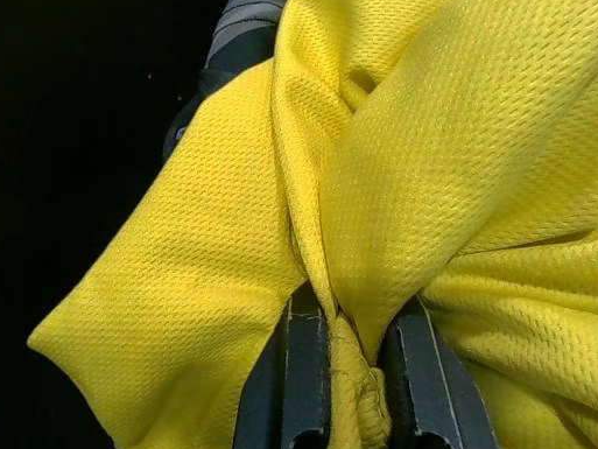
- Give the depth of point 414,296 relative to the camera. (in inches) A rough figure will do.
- 3 in
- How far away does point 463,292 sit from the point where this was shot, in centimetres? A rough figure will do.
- 9 cm
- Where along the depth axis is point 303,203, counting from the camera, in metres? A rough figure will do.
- 0.09 m
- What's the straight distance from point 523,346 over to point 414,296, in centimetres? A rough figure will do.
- 2 cm
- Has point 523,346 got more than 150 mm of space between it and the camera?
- no
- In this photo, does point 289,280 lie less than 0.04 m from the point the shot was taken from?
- no
